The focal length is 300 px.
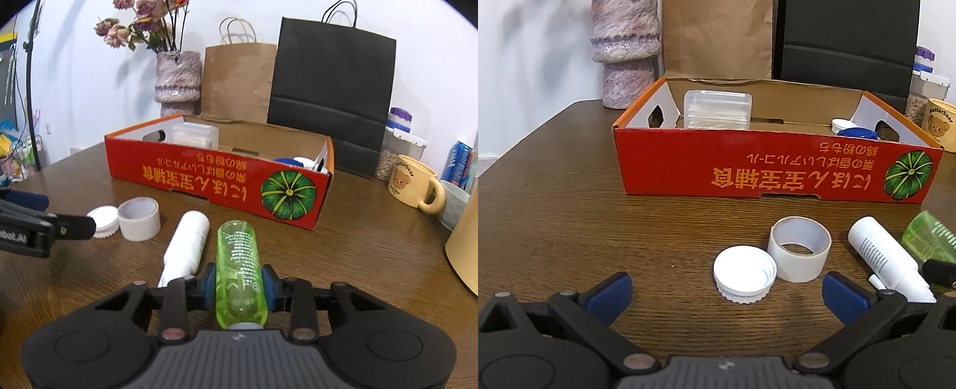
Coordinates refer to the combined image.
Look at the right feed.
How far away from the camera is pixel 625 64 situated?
0.485 m

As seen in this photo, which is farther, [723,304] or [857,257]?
[857,257]

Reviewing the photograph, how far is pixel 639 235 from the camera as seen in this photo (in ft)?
0.789

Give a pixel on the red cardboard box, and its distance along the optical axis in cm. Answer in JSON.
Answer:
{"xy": [769, 173], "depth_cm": 26.7}

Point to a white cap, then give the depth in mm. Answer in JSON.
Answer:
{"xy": [744, 274], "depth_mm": 187}

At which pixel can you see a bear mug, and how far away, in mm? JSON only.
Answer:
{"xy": [948, 127], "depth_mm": 410}

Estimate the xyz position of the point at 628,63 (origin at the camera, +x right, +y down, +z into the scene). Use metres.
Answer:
(-0.161, -0.236, 0.485)

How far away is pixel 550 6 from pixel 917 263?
0.797m

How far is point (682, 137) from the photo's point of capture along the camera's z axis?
0.249 m

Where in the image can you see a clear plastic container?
[718,109]

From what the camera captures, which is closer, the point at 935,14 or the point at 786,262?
the point at 786,262

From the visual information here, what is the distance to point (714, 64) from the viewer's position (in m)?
0.513

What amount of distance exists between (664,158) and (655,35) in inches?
13.54

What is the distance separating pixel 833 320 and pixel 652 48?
504 millimetres

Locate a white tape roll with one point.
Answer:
[797, 254]

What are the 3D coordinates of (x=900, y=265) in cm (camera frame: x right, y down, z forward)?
(12.9, 4.9, 17.7)

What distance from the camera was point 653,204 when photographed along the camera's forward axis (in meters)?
0.277

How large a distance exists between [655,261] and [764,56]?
433 mm

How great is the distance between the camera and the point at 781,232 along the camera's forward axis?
0.726 ft

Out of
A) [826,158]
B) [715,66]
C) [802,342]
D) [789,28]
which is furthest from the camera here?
[715,66]

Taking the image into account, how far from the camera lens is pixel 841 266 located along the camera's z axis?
21.1 cm

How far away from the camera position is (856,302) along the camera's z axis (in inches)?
3.90

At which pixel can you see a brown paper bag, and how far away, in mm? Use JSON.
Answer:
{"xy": [718, 25], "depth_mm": 480}
